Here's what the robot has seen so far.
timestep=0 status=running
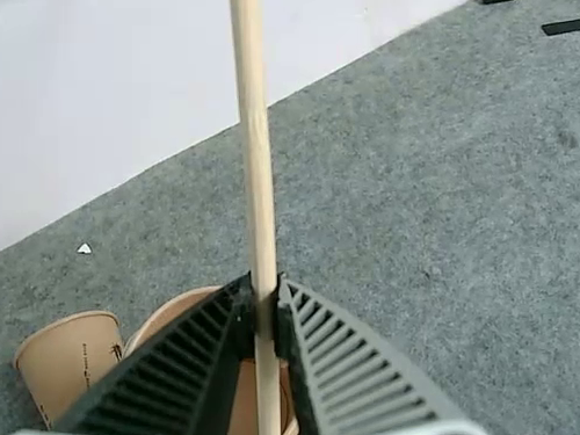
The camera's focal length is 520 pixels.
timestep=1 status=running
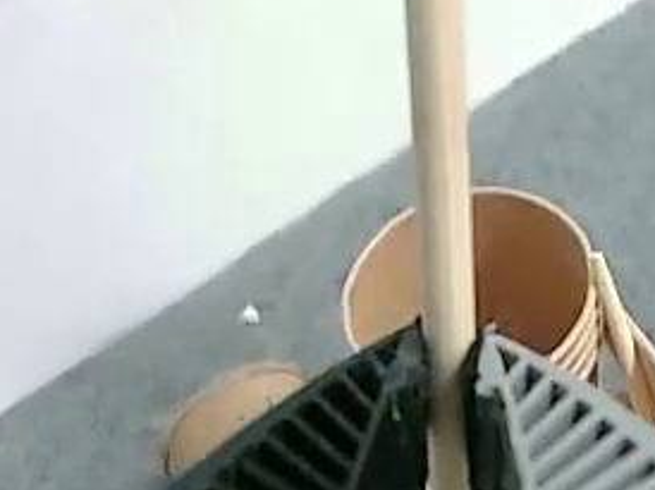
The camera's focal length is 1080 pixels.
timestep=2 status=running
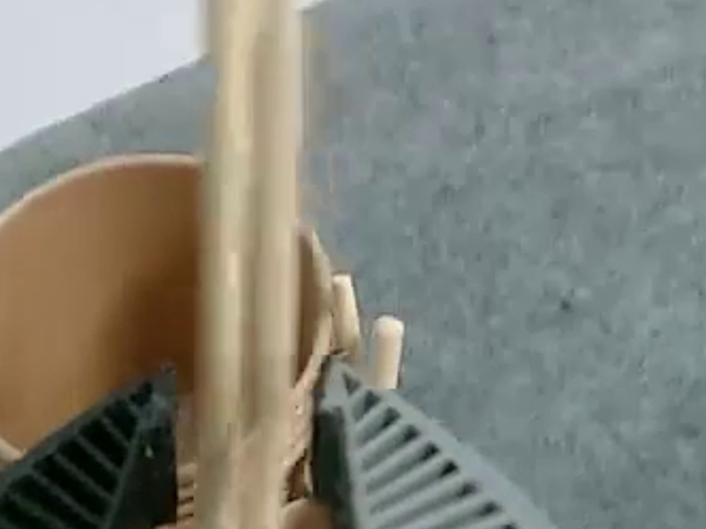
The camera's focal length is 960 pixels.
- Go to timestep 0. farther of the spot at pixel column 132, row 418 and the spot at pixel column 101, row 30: spot at pixel column 101, row 30
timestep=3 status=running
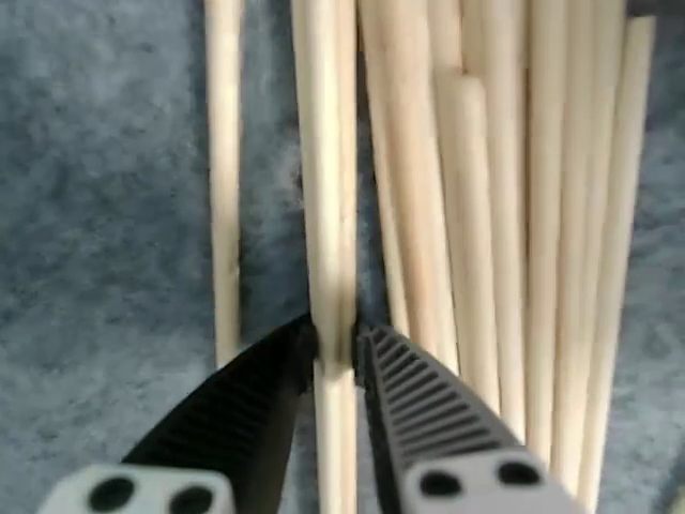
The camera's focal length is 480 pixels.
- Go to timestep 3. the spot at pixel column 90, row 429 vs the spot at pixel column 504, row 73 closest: spot at pixel column 504, row 73
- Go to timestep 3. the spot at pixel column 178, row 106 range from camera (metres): 0.093
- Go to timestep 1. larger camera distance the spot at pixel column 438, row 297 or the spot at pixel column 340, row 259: spot at pixel column 340, row 259
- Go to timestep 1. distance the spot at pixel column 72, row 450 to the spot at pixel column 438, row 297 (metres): 0.468
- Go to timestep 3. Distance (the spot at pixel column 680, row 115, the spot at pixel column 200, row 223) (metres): 0.098
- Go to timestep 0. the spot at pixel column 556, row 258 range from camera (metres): 0.415
